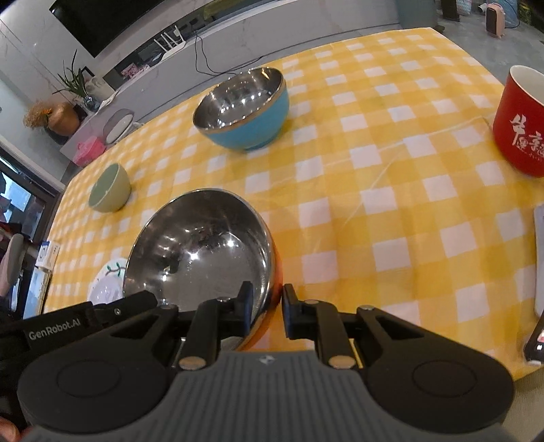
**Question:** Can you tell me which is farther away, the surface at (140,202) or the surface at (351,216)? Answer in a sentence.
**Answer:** It would be the surface at (140,202).

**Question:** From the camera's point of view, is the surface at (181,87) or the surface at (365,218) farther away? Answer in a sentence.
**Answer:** The surface at (181,87) is farther.

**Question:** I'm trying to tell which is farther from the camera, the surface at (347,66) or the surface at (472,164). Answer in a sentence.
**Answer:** The surface at (347,66) is further.

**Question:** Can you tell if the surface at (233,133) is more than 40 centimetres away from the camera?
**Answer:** nope

